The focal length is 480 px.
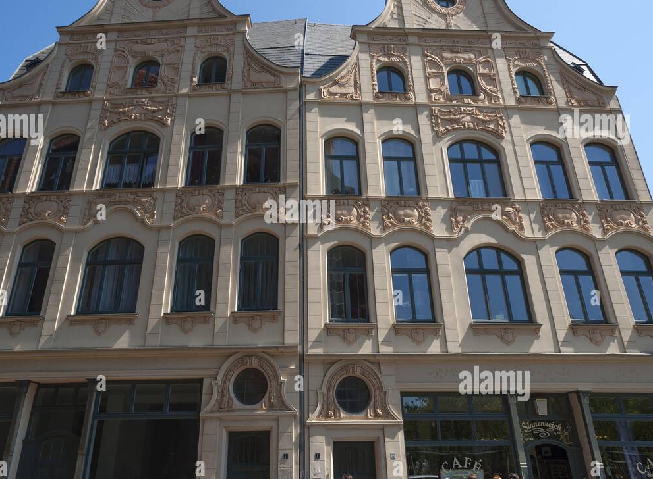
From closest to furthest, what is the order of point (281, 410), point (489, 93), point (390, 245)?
point (281, 410) → point (390, 245) → point (489, 93)

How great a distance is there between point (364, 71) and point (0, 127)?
1350cm

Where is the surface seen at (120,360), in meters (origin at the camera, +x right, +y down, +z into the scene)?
(-5.76, 3.37, 13.09)

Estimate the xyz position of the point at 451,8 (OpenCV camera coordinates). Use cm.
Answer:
(499, -933, 1981)

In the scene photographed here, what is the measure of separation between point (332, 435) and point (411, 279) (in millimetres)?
5053

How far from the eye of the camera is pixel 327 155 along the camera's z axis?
53.9 feet

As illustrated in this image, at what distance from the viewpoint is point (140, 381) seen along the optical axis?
13106mm

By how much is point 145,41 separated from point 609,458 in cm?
2048

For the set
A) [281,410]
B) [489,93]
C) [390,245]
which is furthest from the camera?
[489,93]

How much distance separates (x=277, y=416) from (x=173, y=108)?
11.2 metres

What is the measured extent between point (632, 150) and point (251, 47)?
14067 millimetres

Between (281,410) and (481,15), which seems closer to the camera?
(281,410)

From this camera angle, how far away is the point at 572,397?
13.7 m

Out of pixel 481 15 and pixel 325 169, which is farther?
pixel 481 15

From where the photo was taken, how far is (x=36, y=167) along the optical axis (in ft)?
53.0

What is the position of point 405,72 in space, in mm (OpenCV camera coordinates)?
(2909, -6199, 18125)

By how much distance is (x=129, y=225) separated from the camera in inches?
589

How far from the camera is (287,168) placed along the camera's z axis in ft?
51.8

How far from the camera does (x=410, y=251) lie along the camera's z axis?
15.1 metres

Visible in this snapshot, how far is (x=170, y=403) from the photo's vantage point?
42.3ft

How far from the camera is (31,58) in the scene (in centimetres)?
1963

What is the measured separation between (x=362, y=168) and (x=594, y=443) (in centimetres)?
1016

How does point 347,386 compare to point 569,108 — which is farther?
point 569,108
